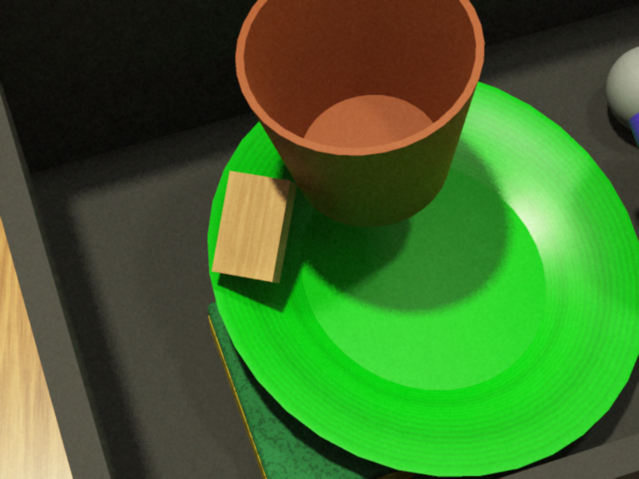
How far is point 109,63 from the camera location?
25.37 inches

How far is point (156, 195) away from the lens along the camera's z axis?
699mm

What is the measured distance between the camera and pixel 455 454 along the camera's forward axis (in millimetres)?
613

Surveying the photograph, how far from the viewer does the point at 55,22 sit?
0.607m

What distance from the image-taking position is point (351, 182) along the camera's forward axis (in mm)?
576

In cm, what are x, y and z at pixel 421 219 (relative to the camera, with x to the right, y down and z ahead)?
(4.4, -0.9, 67.1)

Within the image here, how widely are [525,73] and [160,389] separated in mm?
227

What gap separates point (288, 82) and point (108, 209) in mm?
122

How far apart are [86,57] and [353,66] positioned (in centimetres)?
10.8

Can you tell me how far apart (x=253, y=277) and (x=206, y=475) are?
0.298ft

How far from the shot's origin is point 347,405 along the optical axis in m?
0.616

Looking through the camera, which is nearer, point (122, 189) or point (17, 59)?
point (17, 59)

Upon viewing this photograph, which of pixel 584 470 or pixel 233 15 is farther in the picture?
pixel 233 15

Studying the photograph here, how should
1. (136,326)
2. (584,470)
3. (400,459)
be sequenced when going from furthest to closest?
(136,326), (400,459), (584,470)

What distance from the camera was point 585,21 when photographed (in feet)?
2.438

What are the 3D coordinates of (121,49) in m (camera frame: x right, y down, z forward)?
(-0.081, -0.077, 0.639)

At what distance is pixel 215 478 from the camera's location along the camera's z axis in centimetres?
64.3
